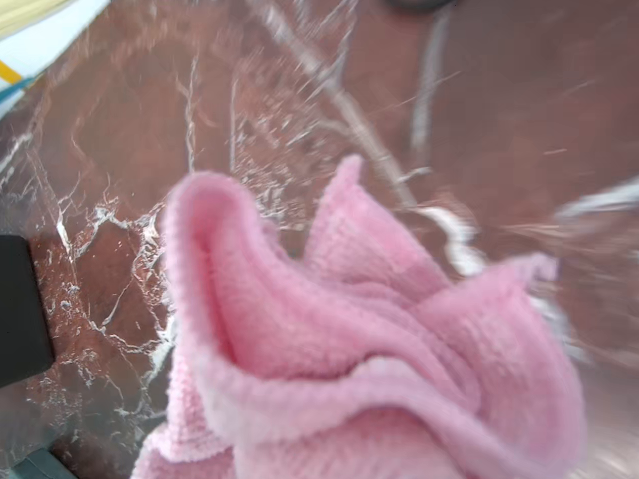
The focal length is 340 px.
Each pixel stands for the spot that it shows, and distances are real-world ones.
The estimated distance from pixel (112, 174) to pixel (580, 293) is 36.8 centimeters.
Measured from the camera, pixel (413, 199) is 22.3 centimeters away.
Taking depth into account, pixel (112, 76) and pixel (35, 144) are 13.0 centimeters apart.
The estimated depth of pixel (112, 174) from the camera is 31.2 centimeters.
Between pixel (198, 95) and pixel (580, 293), the one closer to the camera is pixel (580, 293).
From the viewpoint of this photo, pixel (112, 76) is 31.1 centimeters away.
Of pixel (35, 144) and pixel (237, 46), the shallower in depth is pixel (237, 46).
